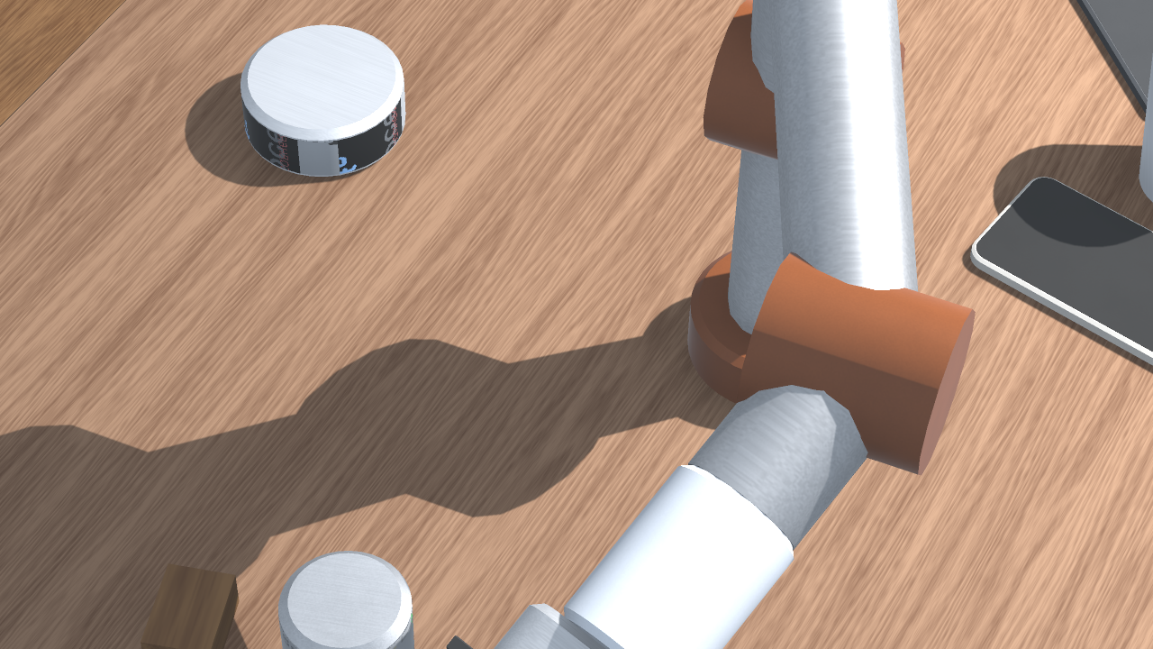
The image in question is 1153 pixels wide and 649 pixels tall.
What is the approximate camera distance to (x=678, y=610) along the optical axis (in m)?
0.941

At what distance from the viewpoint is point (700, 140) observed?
54.92 inches

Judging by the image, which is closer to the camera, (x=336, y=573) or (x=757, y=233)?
(x=336, y=573)

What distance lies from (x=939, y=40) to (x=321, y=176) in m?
0.350

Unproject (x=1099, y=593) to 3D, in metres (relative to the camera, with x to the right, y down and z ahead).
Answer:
(0.241, 0.124, 1.214)

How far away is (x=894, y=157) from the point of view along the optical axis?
3.263 feet

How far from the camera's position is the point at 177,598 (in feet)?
3.864

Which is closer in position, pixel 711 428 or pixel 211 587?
pixel 211 587

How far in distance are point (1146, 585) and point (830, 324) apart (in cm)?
33.2

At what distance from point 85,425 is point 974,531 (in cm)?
42.6

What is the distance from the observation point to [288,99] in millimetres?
1360

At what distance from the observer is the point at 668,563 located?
37.16 inches

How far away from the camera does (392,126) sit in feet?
4.495

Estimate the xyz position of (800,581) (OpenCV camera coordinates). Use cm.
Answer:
(10.3, 11.9, 121.5)

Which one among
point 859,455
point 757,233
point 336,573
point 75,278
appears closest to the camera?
point 859,455

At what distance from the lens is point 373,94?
4.473ft
